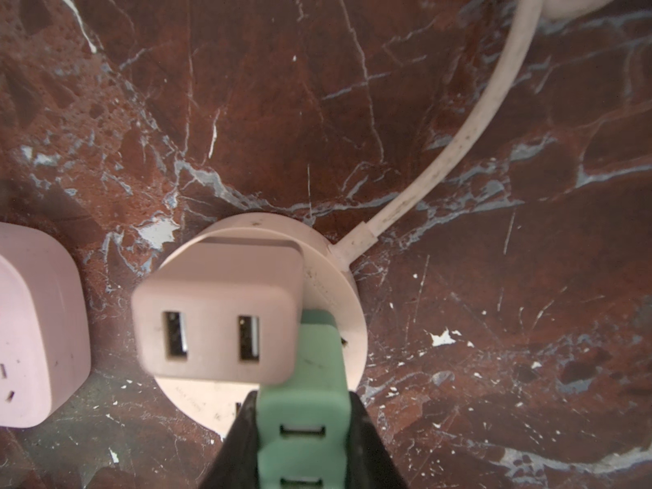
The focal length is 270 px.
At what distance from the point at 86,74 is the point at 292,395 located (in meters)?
0.152

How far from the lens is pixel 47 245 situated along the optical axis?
123 mm

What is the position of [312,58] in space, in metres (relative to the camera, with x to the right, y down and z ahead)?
(-0.006, -0.073, 0.116)

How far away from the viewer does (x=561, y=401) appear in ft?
0.543

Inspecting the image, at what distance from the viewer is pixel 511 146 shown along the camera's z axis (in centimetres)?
12.8

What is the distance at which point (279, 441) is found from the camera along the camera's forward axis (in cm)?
7.3

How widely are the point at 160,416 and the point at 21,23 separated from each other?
7.97 inches

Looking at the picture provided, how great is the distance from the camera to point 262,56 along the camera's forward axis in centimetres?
11.5

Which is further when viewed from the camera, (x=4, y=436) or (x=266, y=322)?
(x=4, y=436)

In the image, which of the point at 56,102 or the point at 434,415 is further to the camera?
the point at 434,415

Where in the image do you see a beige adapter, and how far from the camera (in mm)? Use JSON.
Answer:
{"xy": [213, 326], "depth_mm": 63}

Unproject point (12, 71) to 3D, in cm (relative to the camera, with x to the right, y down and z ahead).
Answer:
(-14.2, -7.4, 11.1)

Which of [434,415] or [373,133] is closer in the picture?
[373,133]

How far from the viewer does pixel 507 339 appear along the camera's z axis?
0.154 metres

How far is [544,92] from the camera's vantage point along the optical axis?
123mm

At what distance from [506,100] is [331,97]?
0.073m

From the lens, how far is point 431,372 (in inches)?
6.25

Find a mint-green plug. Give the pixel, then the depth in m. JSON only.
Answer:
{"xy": [305, 373], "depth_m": 0.077}

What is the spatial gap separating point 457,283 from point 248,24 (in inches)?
5.72
